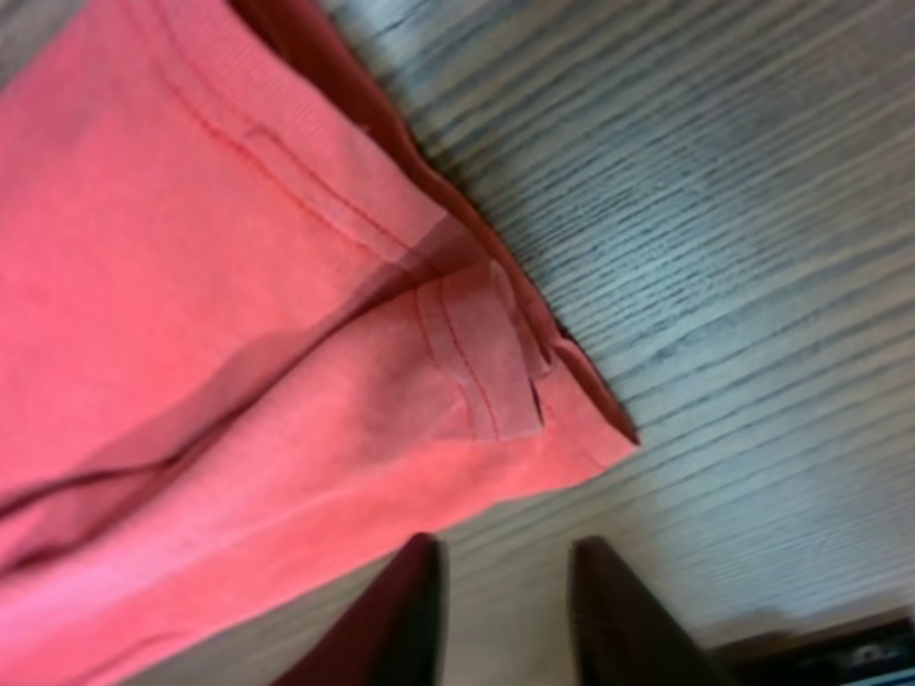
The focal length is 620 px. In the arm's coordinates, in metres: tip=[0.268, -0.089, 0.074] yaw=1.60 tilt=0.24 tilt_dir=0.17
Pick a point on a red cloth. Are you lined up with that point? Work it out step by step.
Red cloth: pixel (246, 372)
Where the gripper would land: (496, 296)
Error right in the picture ≈ -0.071 m
Error up in the picture ≈ -0.030 m
Picture right, in the arm's axes = (cos(yaw), sin(yaw)) = (cos(1.60), sin(1.60)) = (-0.029, 1.000)
Picture up, in the arm's axes = (-sin(yaw), cos(yaw)) = (-1.000, -0.029)
Move = error right × picture right + error up × picture up = -0.071 × (-0.029, 1.000) + (-0.030) × (-1.000, -0.029) = (0.032, -0.070) m
Goal = tip + move = (0.268, -0.089) + (0.032, -0.070) = (0.300, -0.159) m
Length of the move = √(0.032² + (-0.070)²) = 0.077 m
Lined up (within 0.02 m)? 0.077 ≥ 0.02, so no
